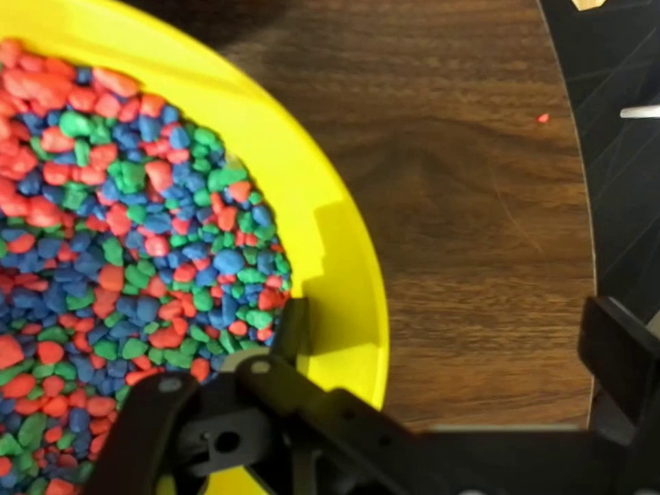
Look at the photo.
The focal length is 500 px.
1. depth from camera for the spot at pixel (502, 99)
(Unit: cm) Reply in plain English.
The distance between the lens and the spot at pixel (502, 99) is 21 cm.
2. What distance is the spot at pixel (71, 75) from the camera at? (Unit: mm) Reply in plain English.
The camera is separated from the spot at pixel (71, 75) by 152 mm.
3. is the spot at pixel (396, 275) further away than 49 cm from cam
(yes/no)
no
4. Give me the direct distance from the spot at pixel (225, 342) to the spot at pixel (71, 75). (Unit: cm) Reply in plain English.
The distance separating the spot at pixel (225, 342) and the spot at pixel (71, 75) is roughly 10 cm.
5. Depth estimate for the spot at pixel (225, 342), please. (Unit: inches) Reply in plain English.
From the viewpoint of this photo, the spot at pixel (225, 342) is 7 in away.
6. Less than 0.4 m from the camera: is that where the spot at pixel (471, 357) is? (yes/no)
yes
